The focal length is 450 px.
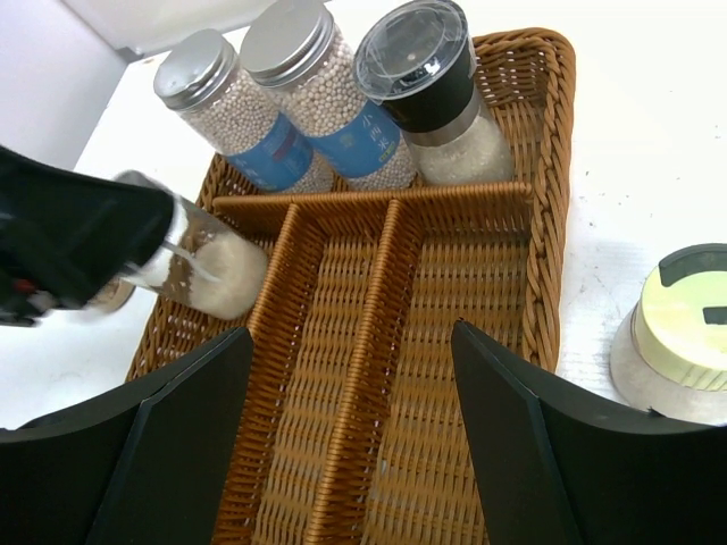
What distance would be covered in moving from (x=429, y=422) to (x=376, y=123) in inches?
7.71

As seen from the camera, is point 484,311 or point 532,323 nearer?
point 532,323

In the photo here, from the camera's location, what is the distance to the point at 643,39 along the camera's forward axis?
32.7 centimetres

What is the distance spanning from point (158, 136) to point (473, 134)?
0.477m

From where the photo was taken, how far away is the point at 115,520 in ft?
0.229

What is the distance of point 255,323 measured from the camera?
0.302 metres

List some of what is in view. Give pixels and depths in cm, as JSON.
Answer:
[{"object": "cream-capped jar", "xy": [682, 329], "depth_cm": 15.4}]

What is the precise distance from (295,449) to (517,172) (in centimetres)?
25.0

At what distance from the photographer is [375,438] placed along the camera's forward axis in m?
0.278

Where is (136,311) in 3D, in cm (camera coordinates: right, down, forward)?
(-23.6, 3.7, 45.9)

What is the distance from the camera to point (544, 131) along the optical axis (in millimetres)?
263

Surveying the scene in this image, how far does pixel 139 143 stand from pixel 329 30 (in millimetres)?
459

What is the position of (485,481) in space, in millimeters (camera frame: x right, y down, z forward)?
(30, 51, 110)

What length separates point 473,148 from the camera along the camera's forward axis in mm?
269

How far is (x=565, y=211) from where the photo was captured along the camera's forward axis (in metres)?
0.237

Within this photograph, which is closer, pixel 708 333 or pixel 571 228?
pixel 708 333

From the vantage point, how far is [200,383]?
104 millimetres

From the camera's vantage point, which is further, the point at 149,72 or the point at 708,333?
the point at 149,72
